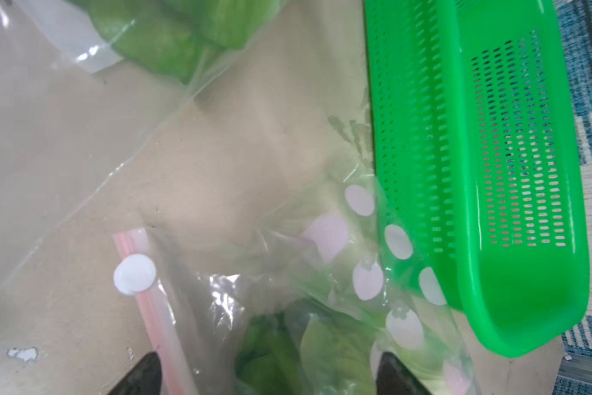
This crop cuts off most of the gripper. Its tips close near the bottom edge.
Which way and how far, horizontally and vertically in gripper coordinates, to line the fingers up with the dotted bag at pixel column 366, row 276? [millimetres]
The alignment correction needed for the dotted bag at pixel column 366, row 276 in the gripper's frame is 61 millimetres right and 31 millimetres down.
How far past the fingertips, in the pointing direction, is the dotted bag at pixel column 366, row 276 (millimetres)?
88 millimetres more.
